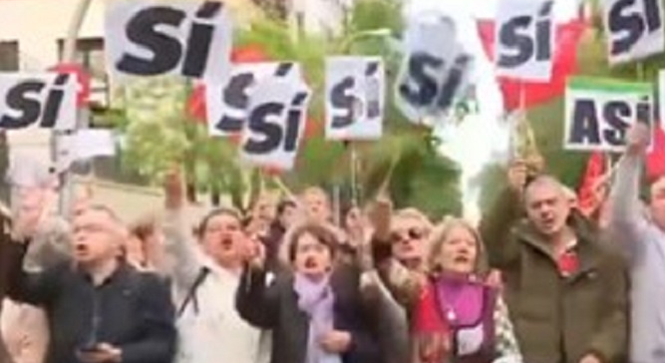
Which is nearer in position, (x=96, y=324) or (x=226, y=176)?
(x=96, y=324)

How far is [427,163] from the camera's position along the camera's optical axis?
55.4 m

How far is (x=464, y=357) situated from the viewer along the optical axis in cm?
728

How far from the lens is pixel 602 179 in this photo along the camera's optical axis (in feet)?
33.9

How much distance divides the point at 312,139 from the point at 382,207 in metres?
24.4

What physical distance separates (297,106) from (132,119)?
27823mm

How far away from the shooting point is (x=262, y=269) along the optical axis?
7.84 meters

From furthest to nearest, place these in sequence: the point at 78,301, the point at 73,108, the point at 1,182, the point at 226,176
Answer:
the point at 226,176, the point at 1,182, the point at 73,108, the point at 78,301

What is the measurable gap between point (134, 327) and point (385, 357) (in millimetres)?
945

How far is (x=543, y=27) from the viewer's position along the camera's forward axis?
1050cm

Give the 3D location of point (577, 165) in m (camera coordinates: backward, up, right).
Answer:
(-43.42, 0.35, 5.15)

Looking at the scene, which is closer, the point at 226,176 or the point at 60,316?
the point at 60,316

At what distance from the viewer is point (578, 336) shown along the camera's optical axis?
7.67 meters

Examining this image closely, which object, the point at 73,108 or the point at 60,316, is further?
the point at 73,108

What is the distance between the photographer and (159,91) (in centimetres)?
3850

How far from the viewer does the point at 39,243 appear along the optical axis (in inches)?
300

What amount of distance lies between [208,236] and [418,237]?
106 centimetres

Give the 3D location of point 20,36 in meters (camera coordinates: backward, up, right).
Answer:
(-45.15, 3.14, -6.76)

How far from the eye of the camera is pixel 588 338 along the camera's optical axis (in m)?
7.65

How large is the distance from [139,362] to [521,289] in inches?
58.0

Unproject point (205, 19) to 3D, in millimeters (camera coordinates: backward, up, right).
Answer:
(-9625, 750, -586)

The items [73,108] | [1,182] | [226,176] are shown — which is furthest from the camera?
[226,176]

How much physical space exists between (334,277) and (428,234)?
2.43 ft
